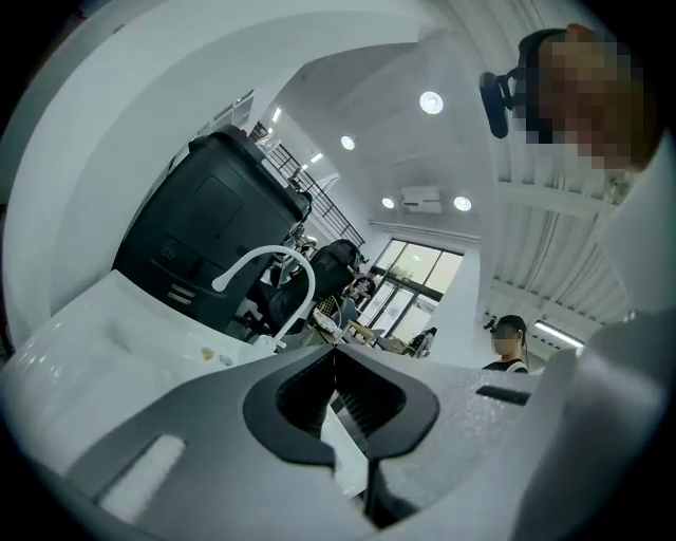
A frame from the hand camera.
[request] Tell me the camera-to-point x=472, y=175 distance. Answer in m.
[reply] about 3.09 meters
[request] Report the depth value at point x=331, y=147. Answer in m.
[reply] about 5.10 meters
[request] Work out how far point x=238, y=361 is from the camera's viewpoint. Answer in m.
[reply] about 0.38 meters
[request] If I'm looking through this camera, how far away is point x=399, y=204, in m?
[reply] about 5.89 meters
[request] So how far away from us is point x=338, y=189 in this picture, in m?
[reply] about 6.22 meters
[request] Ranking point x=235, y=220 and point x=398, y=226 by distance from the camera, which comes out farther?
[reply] point x=398, y=226
